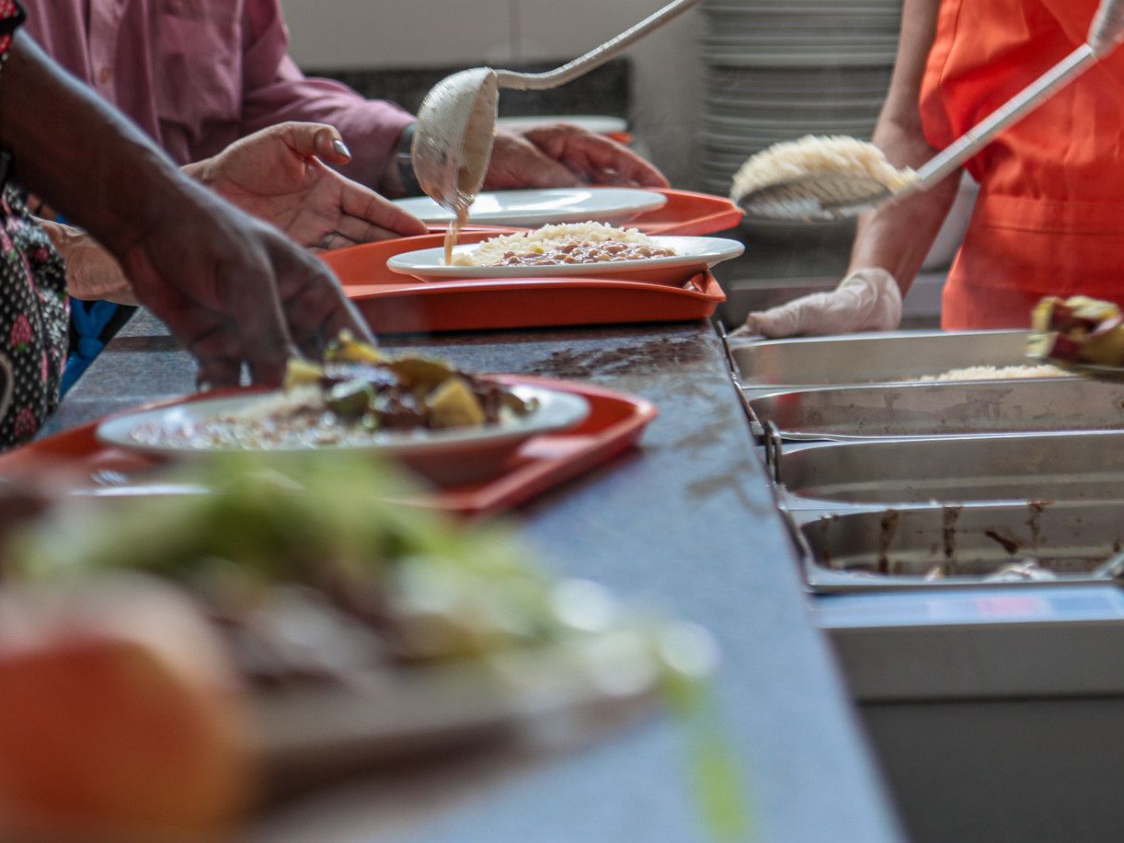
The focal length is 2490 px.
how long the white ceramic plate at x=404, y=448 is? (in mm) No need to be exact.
224

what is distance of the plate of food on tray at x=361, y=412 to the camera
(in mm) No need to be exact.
1158

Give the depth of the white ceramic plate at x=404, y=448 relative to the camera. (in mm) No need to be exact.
1095

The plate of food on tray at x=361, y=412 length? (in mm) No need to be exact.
227

